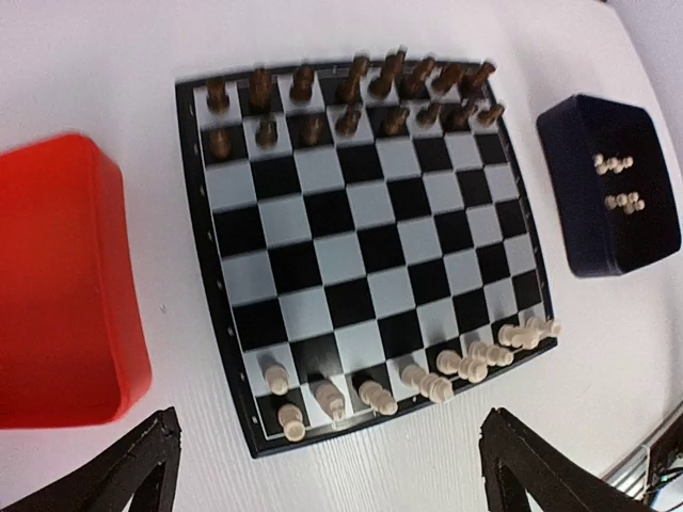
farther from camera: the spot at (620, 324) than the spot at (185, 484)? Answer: yes
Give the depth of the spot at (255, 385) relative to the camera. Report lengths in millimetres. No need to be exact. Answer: 229
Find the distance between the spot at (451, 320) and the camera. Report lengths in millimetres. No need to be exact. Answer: 264
